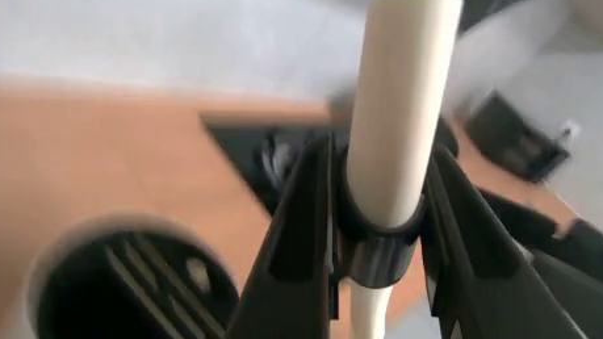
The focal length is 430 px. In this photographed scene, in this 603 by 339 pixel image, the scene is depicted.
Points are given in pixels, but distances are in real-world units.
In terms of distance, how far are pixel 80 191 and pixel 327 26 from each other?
672 mm

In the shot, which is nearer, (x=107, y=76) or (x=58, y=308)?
(x=58, y=308)

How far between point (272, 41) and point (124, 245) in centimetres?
73.0

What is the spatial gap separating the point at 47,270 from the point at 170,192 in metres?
0.417

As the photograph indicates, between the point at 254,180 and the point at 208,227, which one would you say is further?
the point at 254,180

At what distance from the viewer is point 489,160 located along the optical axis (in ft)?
5.725

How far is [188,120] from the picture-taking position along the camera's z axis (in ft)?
2.833

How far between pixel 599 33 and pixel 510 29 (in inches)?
19.61

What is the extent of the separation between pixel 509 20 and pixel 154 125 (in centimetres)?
129.4

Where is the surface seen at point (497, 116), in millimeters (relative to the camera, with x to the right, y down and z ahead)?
(857, -234, 1791)

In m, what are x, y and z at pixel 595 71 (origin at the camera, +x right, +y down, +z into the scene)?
(1.287, -0.430, 1.737)

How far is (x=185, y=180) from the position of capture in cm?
73.1

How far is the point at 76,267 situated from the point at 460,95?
1.722 metres

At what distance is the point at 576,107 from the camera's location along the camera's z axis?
179.7 centimetres

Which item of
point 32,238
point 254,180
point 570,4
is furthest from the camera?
point 570,4

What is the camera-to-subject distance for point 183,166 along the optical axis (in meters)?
0.755

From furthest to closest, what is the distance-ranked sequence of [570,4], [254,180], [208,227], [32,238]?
[570,4] > [254,180] > [208,227] > [32,238]

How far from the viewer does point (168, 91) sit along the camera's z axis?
89.8cm

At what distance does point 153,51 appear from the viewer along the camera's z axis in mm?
821

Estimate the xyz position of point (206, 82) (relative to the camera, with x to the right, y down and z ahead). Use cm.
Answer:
(-20.3, -19.1, 95.2)

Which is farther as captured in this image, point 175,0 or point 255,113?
point 255,113

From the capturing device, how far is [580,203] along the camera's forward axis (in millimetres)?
1804

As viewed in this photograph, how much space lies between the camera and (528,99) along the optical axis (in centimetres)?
192.1
